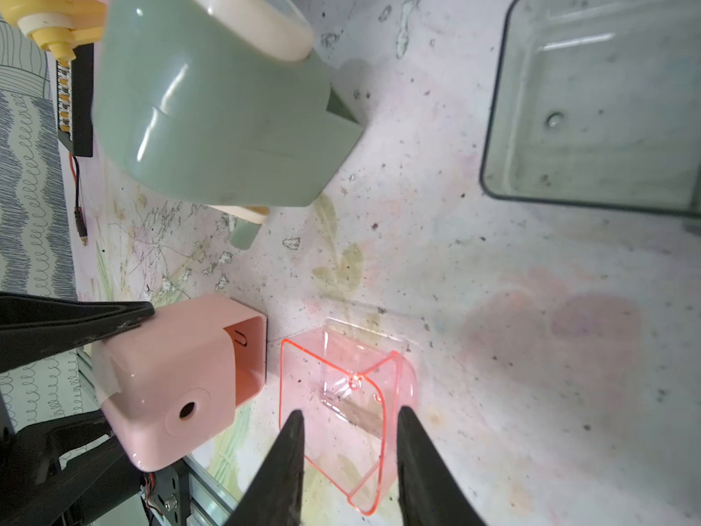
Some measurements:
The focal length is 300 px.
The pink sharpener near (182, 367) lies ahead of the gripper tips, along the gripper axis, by 4.1 centimeters.
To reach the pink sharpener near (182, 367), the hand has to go left.
